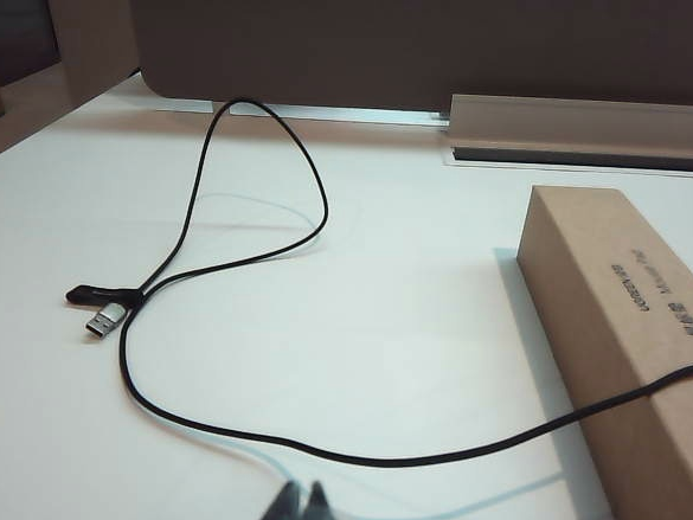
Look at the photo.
Estimate how much forward motion is left before the fingertips draw level with the cardboard box at 628,316. Measure in centimeters. Tell me briefly.
Answer:
Looks like 17.0 centimetres.
Which direction, left or right, aligns the end effector with the cardboard box at 628,316? Tell me briefly.
Answer:
Right, that's it.
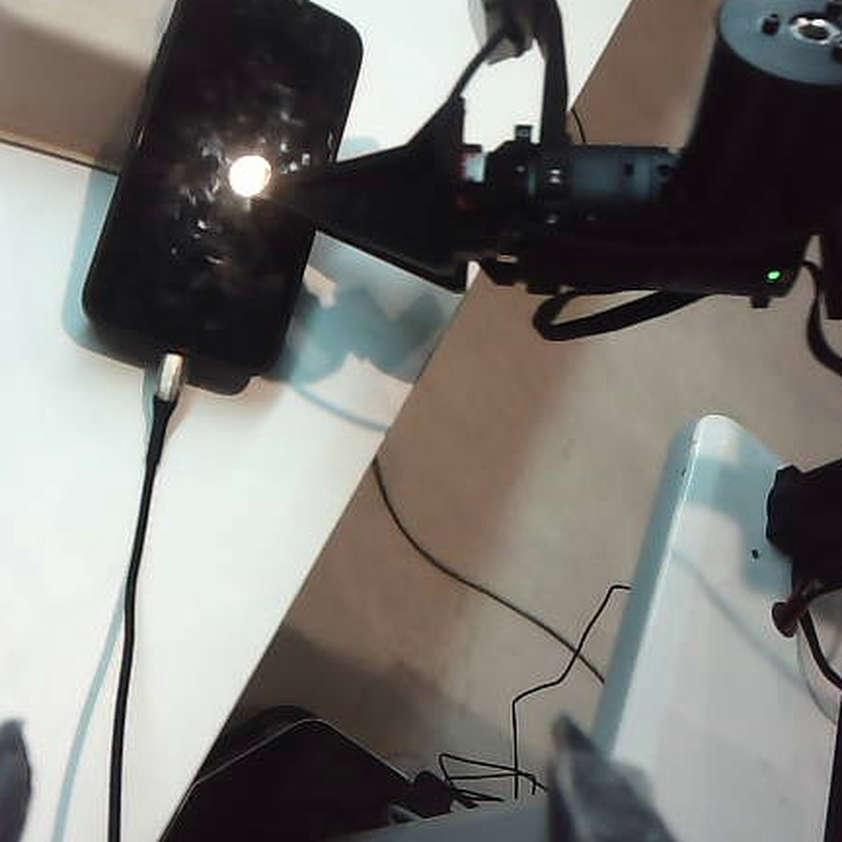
Estimate how much forward motion is left before the fingertips draw level with the phone at 197,264. Measure in centimeters. Tell me briefly.
Answer:
Looks like 27.5 centimetres.
Which direction, left or right, aligns the end effector with the phone at 197,264? Tell me briefly.
Answer:
Left, that's it.
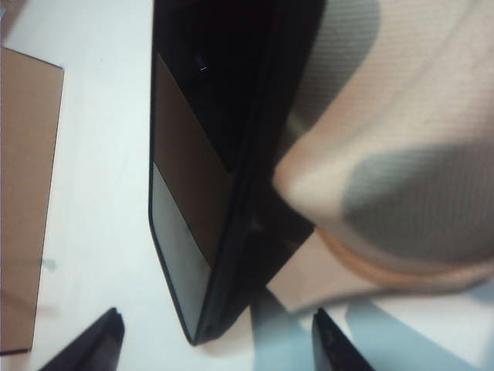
Estimate how much forward motion is left before the fingertips draw level with the cardboard box at 32,81. Measure in centimeters. Tell me briefly.
Answer:
Looks like 31.5 centimetres.
Which direction, left or right, aligns the end effector with the cardboard box at 32,81? Tell me briefly.
Answer:
Left, that's it.
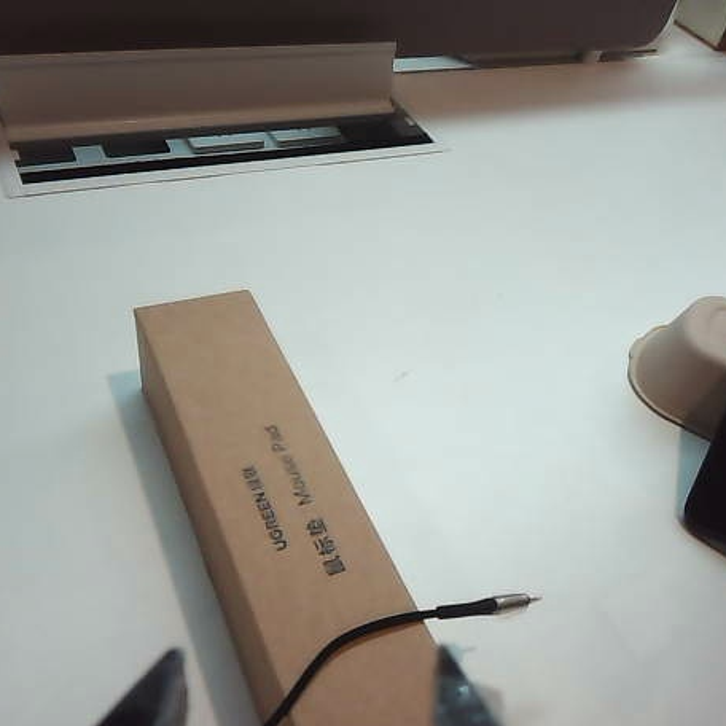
Estimate how much forward motion is left before the fingertips draw level with the cardboard box at 300,565. Measure in centimeters. Tell me briefly.
Answer:
Looks like 16.9 centimetres.
Which direction, left or right, aligns the end effector with the cardboard box at 300,565? Tell me briefly.
Answer:
Left, that's it.
